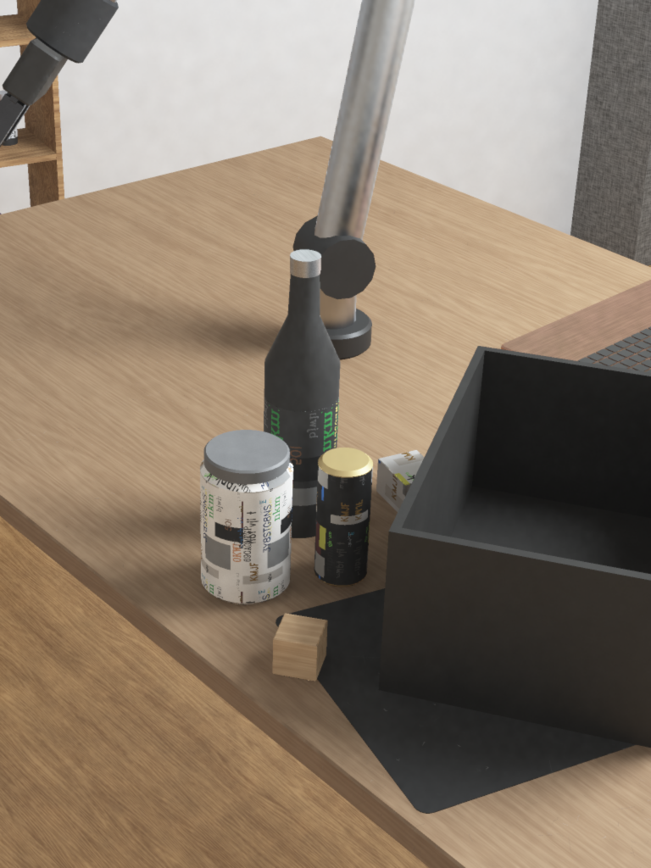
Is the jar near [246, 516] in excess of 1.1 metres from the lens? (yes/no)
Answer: yes
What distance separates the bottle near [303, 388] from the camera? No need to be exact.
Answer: about 1.5 metres
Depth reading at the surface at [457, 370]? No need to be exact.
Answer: about 1.9 metres
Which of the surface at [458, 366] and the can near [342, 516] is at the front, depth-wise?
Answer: the can near [342, 516]
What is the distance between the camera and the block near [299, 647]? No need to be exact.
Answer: about 1.3 metres
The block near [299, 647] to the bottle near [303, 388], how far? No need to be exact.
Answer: about 0.3 metres
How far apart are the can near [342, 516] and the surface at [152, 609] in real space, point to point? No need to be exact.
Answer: about 0.2 metres
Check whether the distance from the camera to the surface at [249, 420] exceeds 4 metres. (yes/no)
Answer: no
